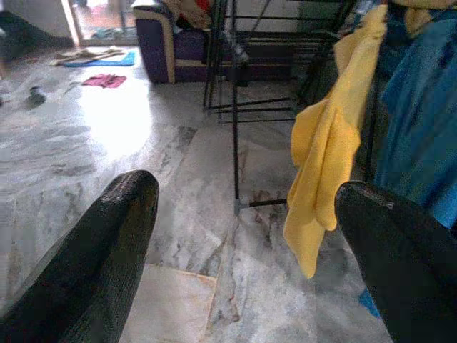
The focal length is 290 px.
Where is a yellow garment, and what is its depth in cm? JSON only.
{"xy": [325, 136], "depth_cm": 40.8}
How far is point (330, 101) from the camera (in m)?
0.401
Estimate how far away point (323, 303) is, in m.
0.824
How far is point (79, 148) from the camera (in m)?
1.325
